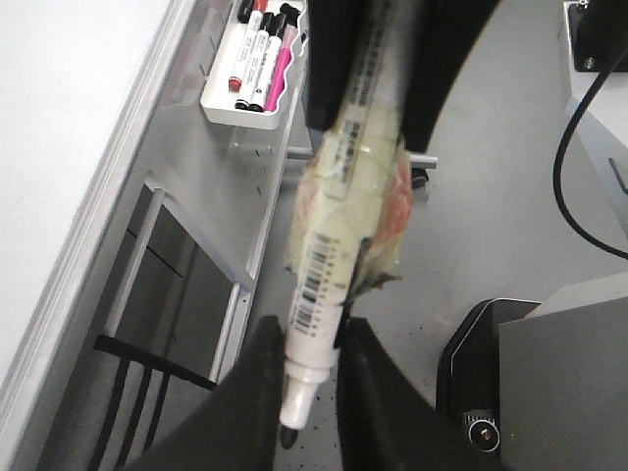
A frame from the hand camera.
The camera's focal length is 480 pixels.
- distance from camera to the spot at pixel (298, 371): 10.4 cm
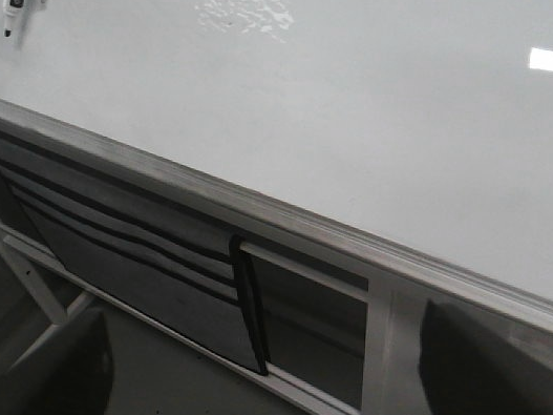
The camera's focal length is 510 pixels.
- distance from camera to the spot at pixel (385, 204): 33.2 cm
